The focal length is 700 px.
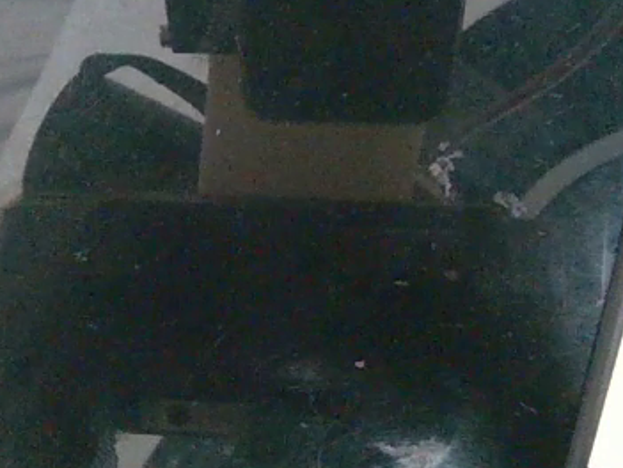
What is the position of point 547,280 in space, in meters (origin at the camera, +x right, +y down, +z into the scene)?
(0.025, 0.005, 0.076)

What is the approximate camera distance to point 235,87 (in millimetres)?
69

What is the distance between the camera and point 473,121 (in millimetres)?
71

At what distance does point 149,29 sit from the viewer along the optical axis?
0.067 m

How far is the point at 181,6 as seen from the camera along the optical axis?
6.7 centimetres

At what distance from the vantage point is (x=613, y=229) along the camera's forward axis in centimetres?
7.4

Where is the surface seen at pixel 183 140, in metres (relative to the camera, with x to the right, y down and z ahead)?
(-0.013, -0.009, 0.070)

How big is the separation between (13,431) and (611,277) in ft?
0.227

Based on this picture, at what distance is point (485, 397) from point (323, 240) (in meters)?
0.026

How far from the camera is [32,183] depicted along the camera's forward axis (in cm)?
7.1

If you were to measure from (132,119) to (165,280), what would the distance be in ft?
0.057

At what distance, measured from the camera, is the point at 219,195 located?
0.072m

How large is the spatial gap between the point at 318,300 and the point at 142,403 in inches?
0.93

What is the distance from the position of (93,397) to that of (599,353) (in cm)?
5.7

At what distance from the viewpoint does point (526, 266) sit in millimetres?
75

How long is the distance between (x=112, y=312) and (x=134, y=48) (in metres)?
0.028

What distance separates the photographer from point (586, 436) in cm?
8.1

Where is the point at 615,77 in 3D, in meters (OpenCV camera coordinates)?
(0.029, -0.015, 0.070)
